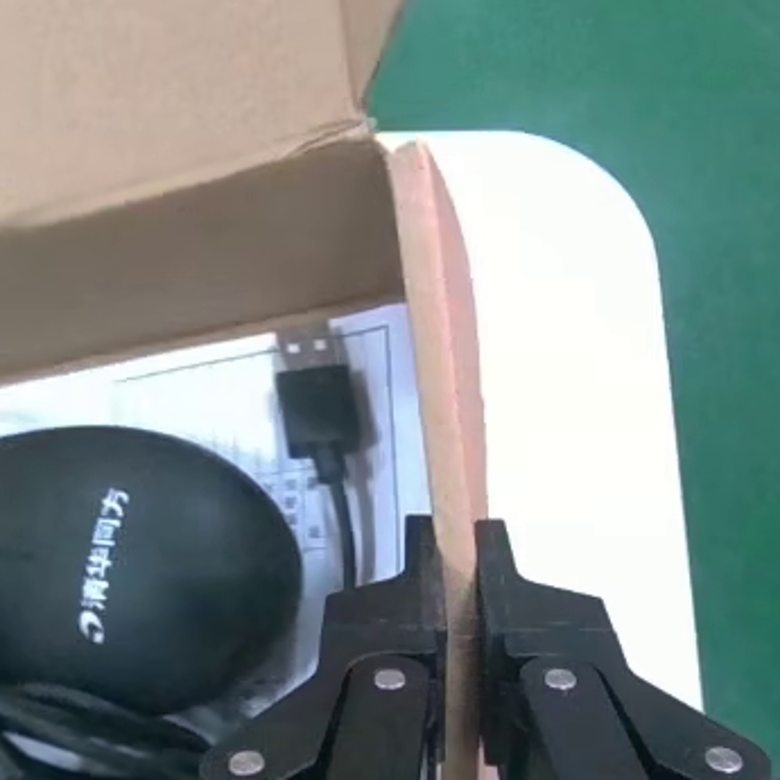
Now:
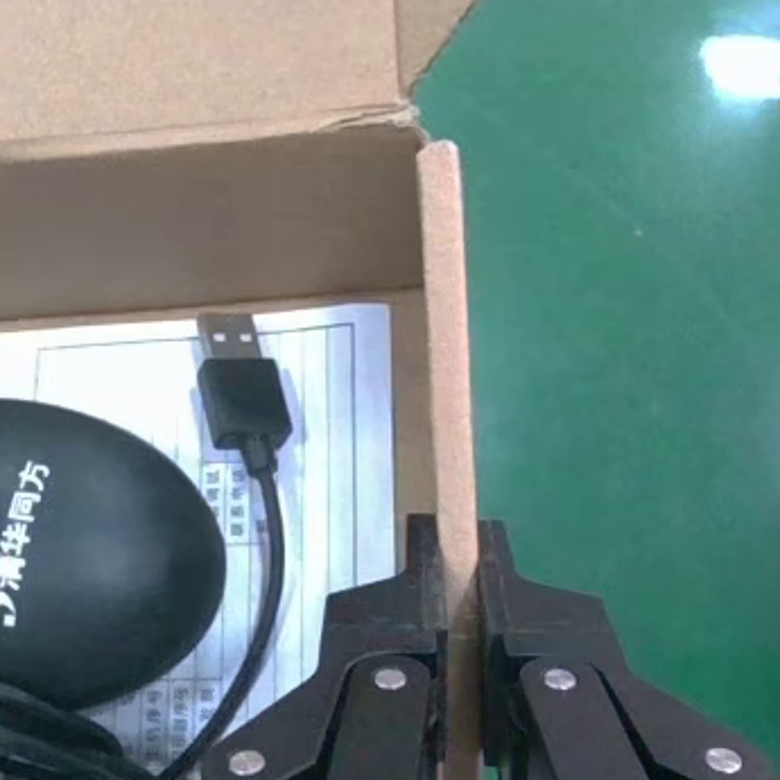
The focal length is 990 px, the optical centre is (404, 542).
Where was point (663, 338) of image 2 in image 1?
out of view
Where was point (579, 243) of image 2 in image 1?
[757, 97]
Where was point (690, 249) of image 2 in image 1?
out of view
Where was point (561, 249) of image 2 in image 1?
[738, 106]
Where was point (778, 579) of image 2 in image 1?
out of view
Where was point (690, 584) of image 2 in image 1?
out of view
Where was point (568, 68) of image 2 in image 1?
out of view
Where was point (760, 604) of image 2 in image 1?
out of view
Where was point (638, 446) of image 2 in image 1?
out of view
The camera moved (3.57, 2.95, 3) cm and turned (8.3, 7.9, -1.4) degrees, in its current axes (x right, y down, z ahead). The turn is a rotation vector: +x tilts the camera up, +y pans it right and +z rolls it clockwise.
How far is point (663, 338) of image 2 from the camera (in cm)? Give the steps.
In image 1: out of view, so can't triangulate
Depth by eye ≈ 105.6 cm
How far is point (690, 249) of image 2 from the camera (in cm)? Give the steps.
In image 1: out of view, so can't triangulate
Depth by eye ≈ 109.6 cm
